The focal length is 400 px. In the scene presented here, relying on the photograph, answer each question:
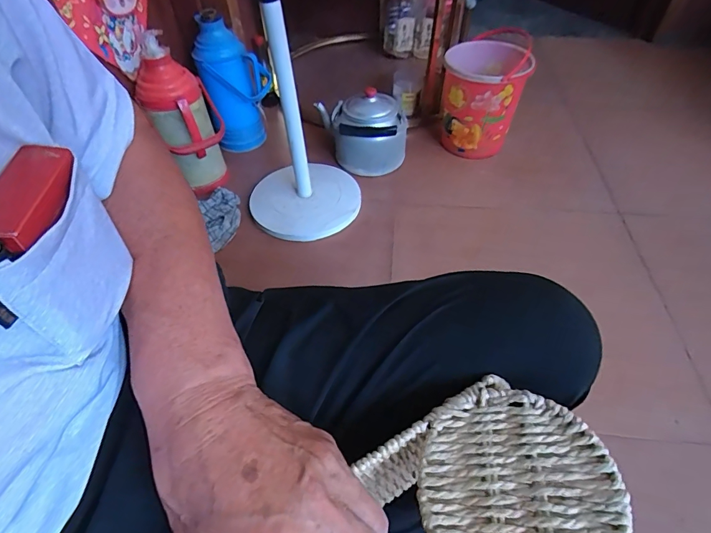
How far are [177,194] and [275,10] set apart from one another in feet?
1.994

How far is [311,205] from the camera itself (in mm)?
1088

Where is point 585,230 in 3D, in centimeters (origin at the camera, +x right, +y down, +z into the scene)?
(59.3, -9.3, 104.4)

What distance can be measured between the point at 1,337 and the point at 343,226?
34.98 inches

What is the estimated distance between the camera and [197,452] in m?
0.201

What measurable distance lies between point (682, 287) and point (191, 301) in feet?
3.432

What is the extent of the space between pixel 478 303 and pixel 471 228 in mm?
842

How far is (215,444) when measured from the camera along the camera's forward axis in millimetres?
204

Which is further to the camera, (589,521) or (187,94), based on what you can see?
(187,94)

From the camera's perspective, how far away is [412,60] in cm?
168.4

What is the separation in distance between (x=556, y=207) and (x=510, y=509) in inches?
40.90

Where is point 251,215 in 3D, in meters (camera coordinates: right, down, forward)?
(-0.278, -0.137, 1.080)

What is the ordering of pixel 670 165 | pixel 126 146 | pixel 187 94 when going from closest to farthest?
1. pixel 126 146
2. pixel 187 94
3. pixel 670 165

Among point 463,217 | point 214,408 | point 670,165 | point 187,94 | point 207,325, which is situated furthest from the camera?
point 670,165

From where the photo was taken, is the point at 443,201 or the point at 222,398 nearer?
the point at 222,398

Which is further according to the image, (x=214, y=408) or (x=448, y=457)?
(x=448, y=457)

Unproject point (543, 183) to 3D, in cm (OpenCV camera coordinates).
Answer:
(54.4, -24.0, 117.3)

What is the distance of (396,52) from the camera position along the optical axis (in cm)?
171.2

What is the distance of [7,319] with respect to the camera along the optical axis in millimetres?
177

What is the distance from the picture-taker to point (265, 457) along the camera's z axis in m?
0.204

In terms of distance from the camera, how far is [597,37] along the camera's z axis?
6.542 ft

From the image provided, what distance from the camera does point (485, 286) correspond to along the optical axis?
0.326 metres

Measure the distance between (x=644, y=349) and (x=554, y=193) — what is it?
0.490 m
